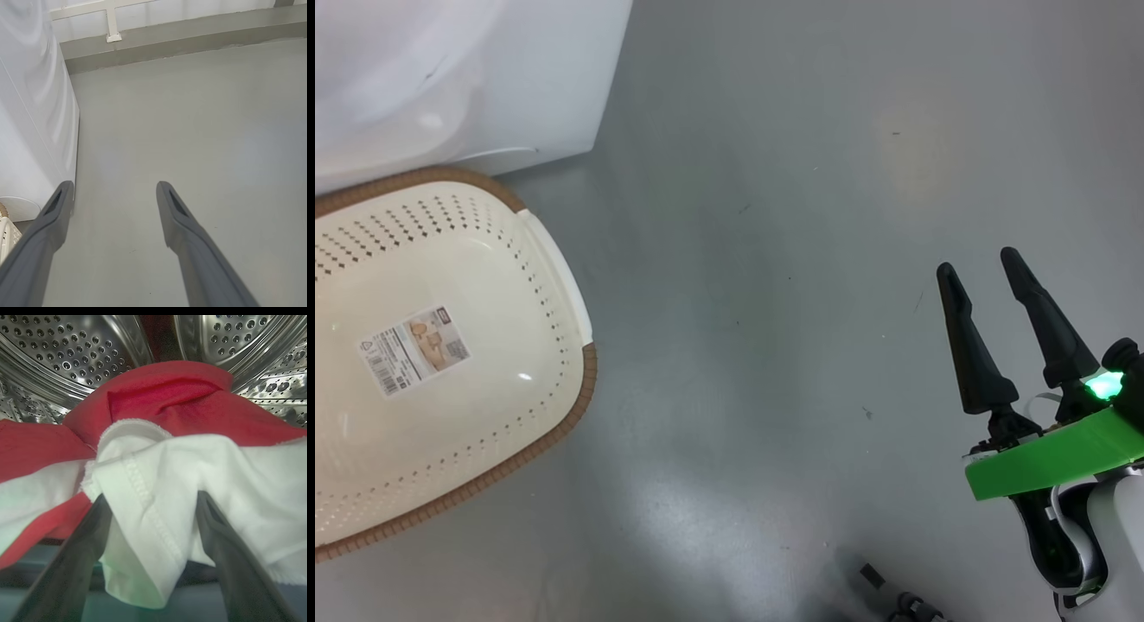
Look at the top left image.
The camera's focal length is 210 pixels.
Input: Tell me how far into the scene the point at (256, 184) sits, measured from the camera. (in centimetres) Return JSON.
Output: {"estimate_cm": 51.8}
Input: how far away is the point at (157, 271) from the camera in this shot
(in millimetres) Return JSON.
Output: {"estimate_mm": 379}
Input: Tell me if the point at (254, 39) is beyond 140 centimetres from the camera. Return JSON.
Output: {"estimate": false}
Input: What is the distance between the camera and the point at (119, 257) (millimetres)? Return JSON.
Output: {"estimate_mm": 395}
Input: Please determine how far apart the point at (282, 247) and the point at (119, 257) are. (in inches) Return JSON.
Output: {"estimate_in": 11.7}
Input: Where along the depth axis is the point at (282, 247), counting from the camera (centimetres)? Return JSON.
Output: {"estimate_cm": 41.4}
